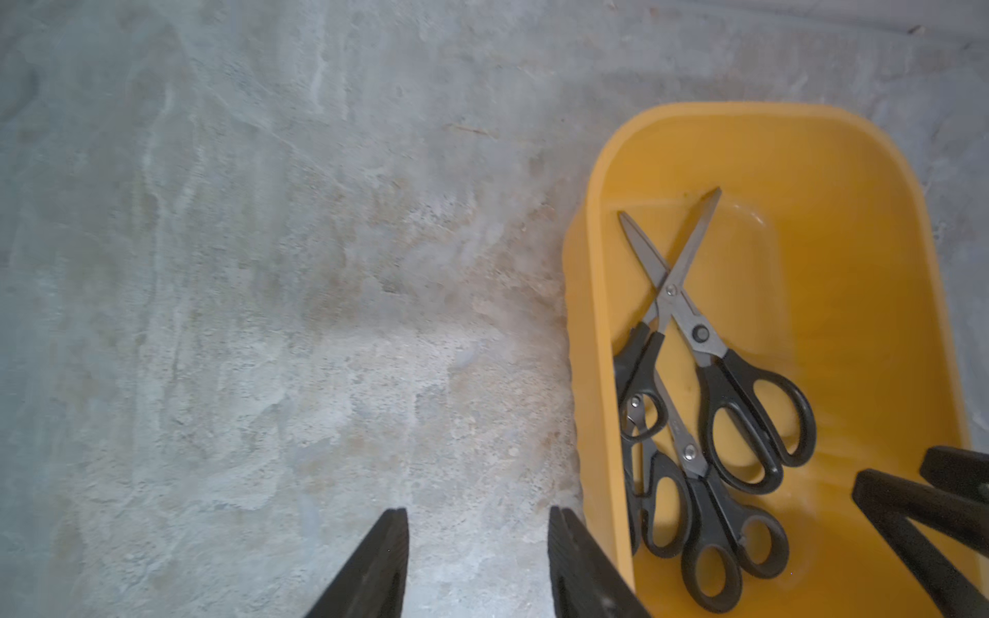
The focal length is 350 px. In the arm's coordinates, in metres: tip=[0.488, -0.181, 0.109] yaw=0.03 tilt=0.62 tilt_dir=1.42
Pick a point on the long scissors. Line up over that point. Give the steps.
Long scissors: pixel (726, 376)
Where the gripper would land: (461, 444)
Error right in the image: about 0.155 m
Error up in the image: about 0.034 m
Image right, in the arm's axes = (cos(yaw), sin(yaw)) = (cos(0.03), sin(0.03)) = (1.000, 0.030)
Image up, in the arm's axes = (-sin(yaw), cos(yaw)) = (-0.030, 1.000)
Move = error right * image right + error up * image up = 0.155 * (1.000, 0.030) + 0.034 * (-0.030, 1.000) = (0.154, 0.039) m
New position = tip + move = (0.488, -0.181) + (0.154, 0.039) = (0.642, -0.142) m
Length of the move = sqrt(0.154^2 + 0.039^2) = 0.159 m
Lined up to begin with (within 0.02 m)? 0.159 >= 0.02, so no
